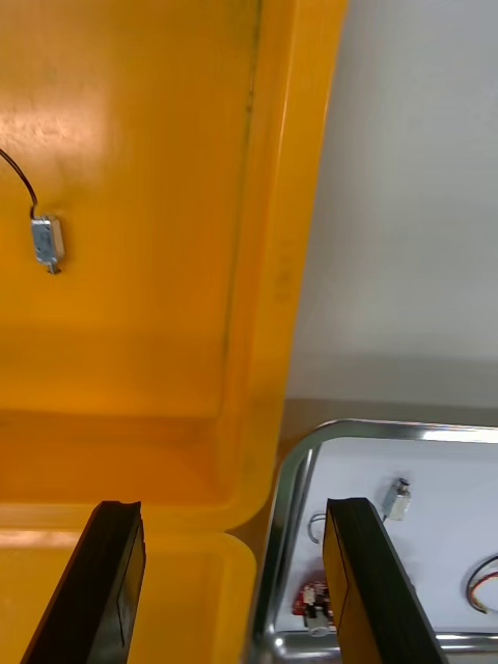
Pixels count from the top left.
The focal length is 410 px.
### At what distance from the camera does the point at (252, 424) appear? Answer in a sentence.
Seen from the camera, the point at (252, 424) lies at a depth of 0.176 m.

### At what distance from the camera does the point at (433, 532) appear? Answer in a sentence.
Seen from the camera, the point at (433, 532) lies at a depth of 0.301 m.

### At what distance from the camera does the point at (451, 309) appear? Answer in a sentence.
Seen from the camera, the point at (451, 309) lies at a depth of 0.238 m.

